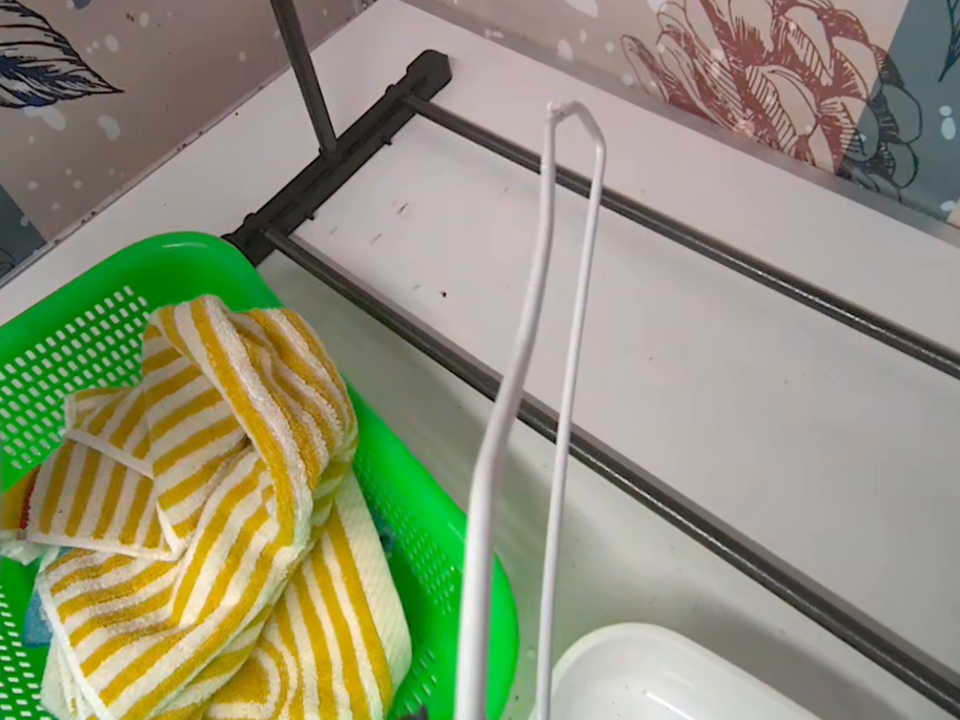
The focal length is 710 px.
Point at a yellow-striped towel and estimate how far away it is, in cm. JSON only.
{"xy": [217, 592], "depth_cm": 35.9}
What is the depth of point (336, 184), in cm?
63.4
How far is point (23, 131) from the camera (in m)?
0.653
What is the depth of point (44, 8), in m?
0.616
